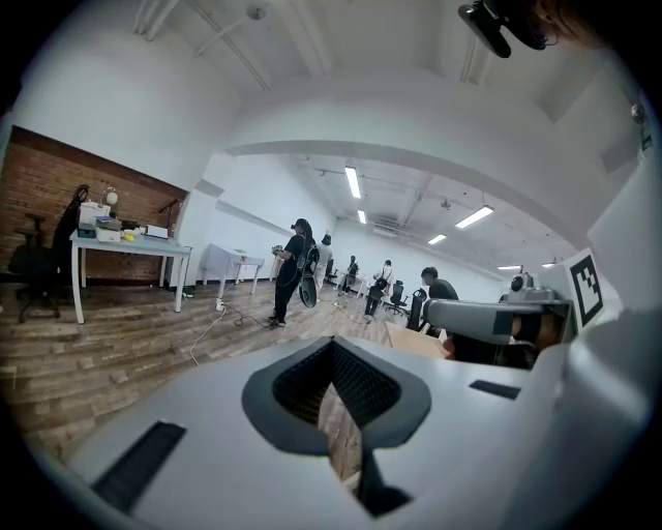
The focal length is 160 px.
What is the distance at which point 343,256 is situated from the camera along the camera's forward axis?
19.739 ft

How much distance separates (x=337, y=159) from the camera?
274.2cm

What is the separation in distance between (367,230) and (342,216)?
1135 mm

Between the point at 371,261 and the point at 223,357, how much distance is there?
533.1 cm

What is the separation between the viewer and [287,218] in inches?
148.04

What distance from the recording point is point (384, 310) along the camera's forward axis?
5271mm

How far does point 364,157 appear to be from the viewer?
1208 mm

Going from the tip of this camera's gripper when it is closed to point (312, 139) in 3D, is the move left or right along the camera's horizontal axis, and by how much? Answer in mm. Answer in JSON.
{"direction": "left", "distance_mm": 151}

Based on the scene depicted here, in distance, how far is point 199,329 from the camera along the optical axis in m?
1.27

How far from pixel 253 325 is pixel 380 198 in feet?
13.20

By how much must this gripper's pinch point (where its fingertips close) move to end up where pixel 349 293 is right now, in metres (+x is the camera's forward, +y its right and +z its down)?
(5.973, 0.787, 1.329)

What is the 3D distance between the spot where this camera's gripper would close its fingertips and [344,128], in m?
1.50

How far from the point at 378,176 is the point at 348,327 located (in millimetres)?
3123

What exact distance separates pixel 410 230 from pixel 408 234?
0.540ft

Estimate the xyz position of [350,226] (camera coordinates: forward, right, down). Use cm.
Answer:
(603.5, 82.9, -131.2)

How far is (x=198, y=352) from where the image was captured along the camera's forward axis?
1003 millimetres

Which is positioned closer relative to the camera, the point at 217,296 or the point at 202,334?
the point at 202,334

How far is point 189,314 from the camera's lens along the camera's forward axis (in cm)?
140.8

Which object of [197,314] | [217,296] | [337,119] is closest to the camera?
[337,119]

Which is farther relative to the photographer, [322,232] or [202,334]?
[322,232]

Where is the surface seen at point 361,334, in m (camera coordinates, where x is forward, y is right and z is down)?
(2.672, 0.599, 1.412)

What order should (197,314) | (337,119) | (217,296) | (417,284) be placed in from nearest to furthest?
(337,119), (197,314), (217,296), (417,284)

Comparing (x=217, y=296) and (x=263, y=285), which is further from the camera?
(x=263, y=285)

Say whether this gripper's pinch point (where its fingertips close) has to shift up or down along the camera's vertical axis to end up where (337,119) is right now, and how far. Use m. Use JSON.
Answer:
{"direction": "up", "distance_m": 1.278}

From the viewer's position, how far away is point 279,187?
3.10 metres

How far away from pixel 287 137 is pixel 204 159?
1219 millimetres

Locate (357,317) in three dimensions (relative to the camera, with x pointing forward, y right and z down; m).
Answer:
(3.624, 0.689, 1.431)
